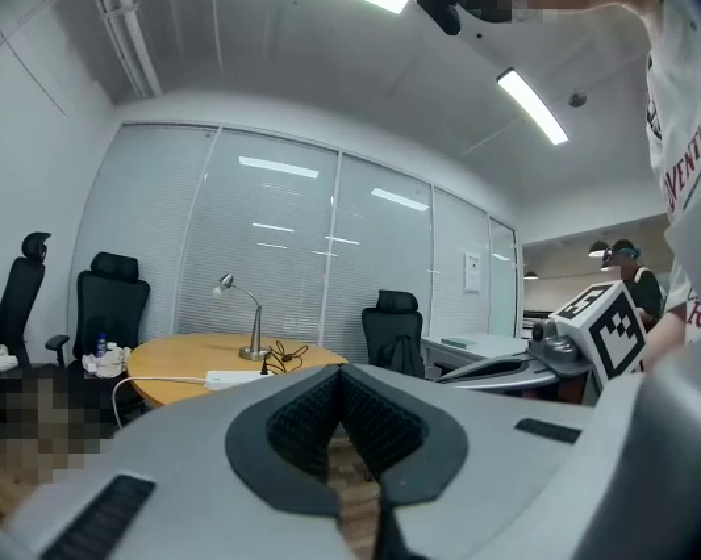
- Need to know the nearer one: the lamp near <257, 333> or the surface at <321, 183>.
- the lamp near <257, 333>
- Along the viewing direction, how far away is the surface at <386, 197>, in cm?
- 180.9 centimetres
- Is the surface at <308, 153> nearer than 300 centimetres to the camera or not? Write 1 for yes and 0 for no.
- 1
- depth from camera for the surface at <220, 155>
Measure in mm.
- 1253 millimetres
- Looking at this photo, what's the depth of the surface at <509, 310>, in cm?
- 265.0 centimetres
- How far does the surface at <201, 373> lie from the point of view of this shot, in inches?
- 21.9 inches
